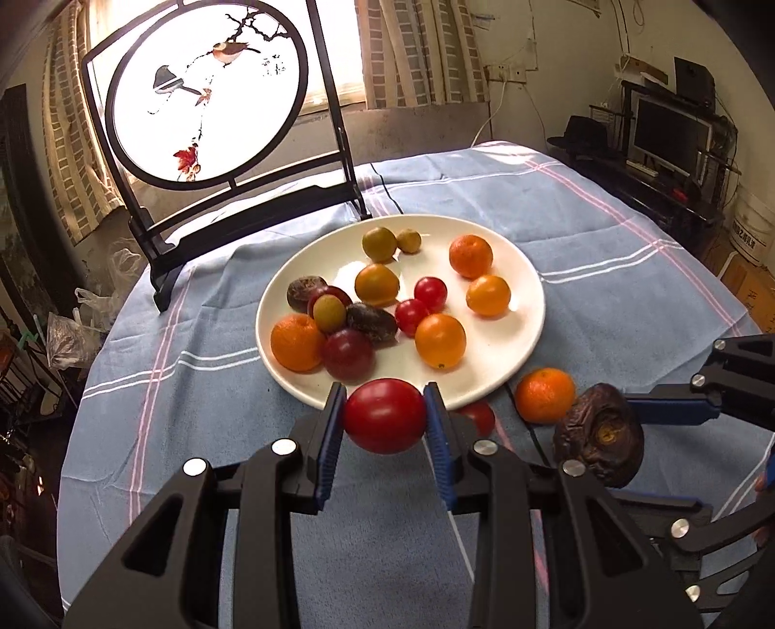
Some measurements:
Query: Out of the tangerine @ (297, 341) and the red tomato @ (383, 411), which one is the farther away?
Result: tangerine
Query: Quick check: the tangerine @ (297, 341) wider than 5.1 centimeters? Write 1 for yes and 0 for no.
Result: 0
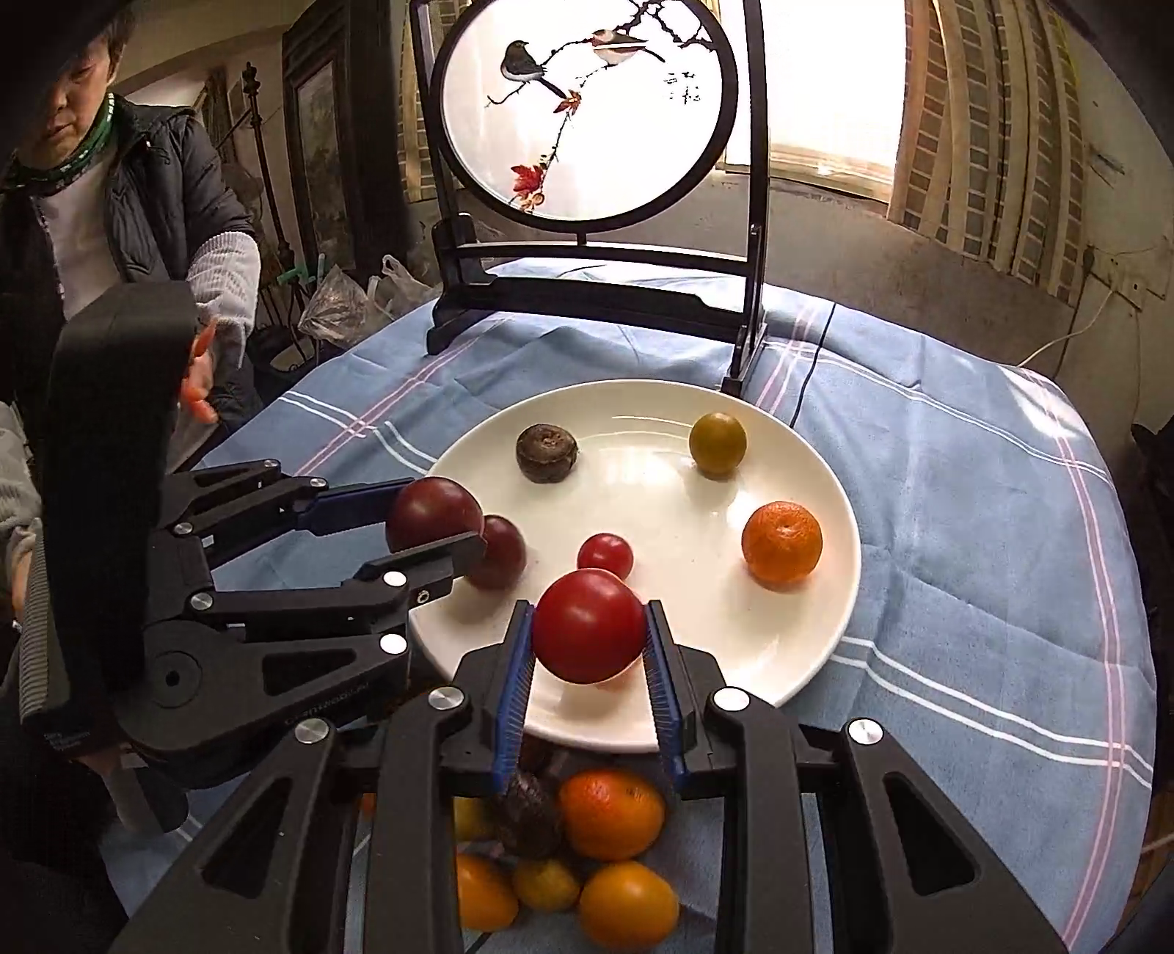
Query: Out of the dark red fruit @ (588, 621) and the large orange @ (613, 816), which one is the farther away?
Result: large orange
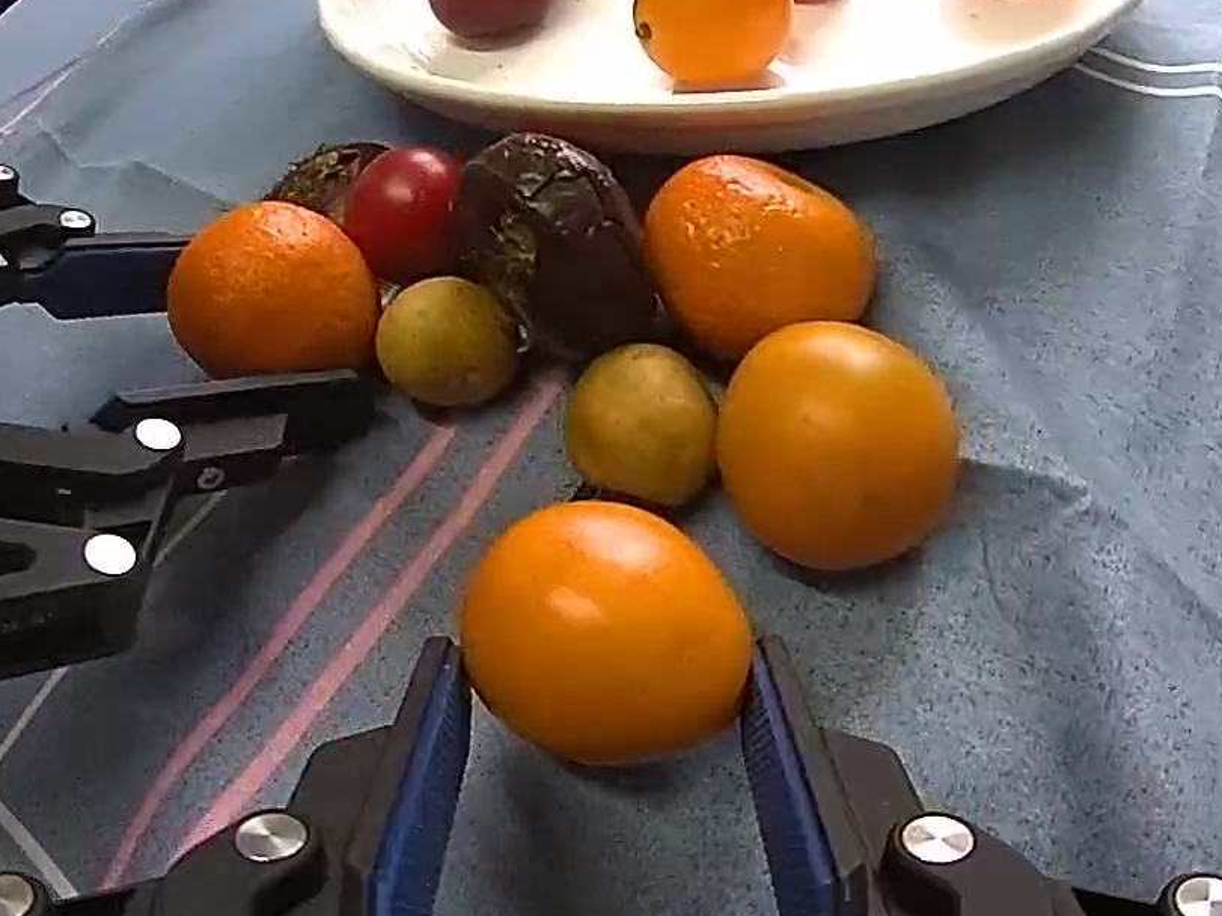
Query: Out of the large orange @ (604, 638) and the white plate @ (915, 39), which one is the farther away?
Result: white plate
